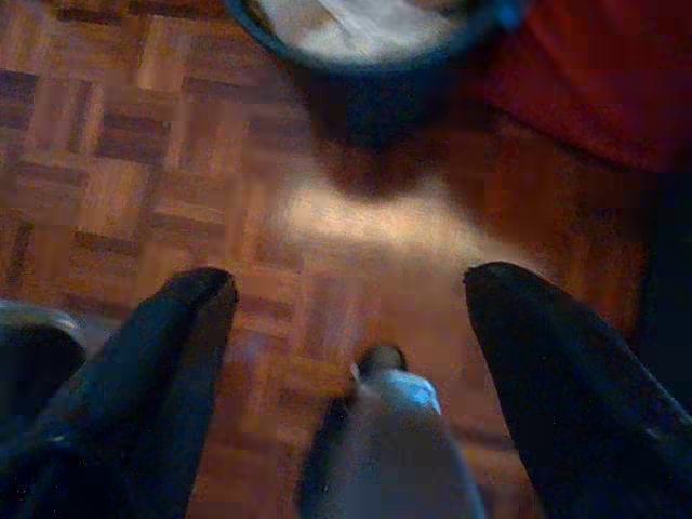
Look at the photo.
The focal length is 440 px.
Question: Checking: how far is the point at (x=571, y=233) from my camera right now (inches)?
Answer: 23.9 inches or so.

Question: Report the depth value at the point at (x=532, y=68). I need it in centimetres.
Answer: 52.9 centimetres, roughly.

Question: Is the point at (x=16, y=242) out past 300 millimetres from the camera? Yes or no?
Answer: yes

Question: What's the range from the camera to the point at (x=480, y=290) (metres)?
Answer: The depth is 0.099 metres.

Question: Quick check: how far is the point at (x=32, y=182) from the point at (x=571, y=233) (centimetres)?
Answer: Straight line: 84.1 centimetres.

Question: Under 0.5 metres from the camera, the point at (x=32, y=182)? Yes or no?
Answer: no

